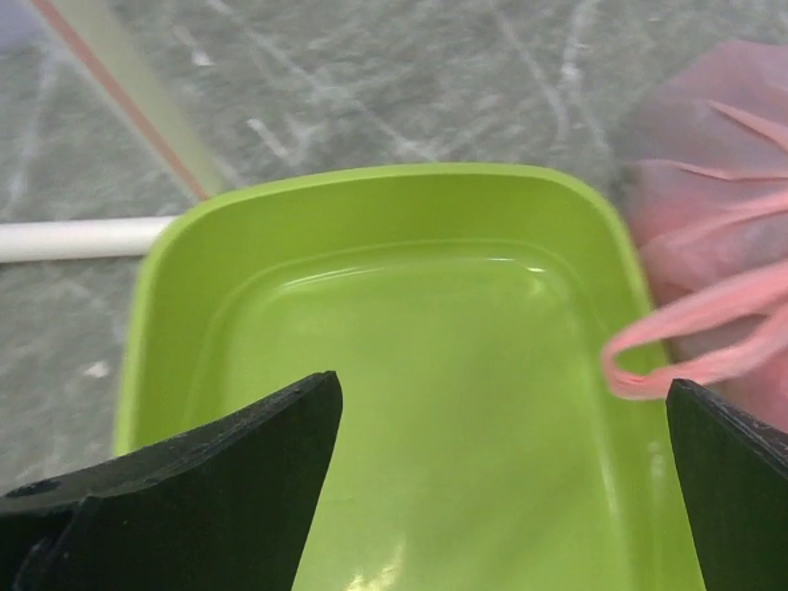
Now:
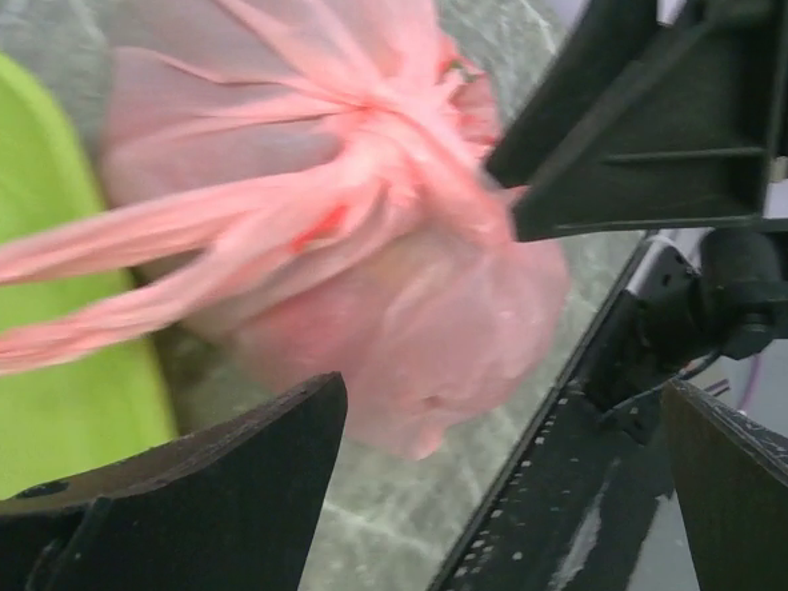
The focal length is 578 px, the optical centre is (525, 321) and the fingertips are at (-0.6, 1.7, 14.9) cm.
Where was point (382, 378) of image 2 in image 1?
out of view
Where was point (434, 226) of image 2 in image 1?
out of view
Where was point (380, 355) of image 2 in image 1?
out of view
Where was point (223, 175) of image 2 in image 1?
[756, 256]
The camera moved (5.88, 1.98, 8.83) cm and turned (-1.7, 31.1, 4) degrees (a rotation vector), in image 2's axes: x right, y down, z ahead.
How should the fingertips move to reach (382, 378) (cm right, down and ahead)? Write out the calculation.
Same point in image 1: out of view, so can't triangulate
Estimated depth ≈ 29.2 cm
Right of the camera = (x - centre x) × depth / focal length = (382 - 525) × 29.2 / 578 = -7.2 cm
Down from the camera = (y - centre y) × depth / focal length = (378 - 321) × 29.2 / 578 = 2.9 cm
From the fingertips = (right, down, depth) - fingertips = (-7.2, 2.9, 29.2) - (-0.6, 1.7, 14.9) = (-6.6, 1.2, 14.3) cm
Would the fingertips close on that exact spot? no
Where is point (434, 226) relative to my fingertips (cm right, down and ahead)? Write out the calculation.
Same point in image 1: out of view, so can't triangulate
Estimated depth ≈ 25.8 cm
Right of the camera = (x - centre x) × depth / focal length = (434 - 525) × 25.8 / 578 = -4.1 cm
Down from the camera = (y - centre y) × depth / focal length = (226 - 321) × 25.8 / 578 = -4.2 cm
From the fingertips = (right, down, depth) - fingertips = (-4.1, -4.2, 25.8) - (-0.6, 1.7, 14.9) = (-3.5, -5.9, 10.9) cm
Would the fingertips close on that exact spot? no
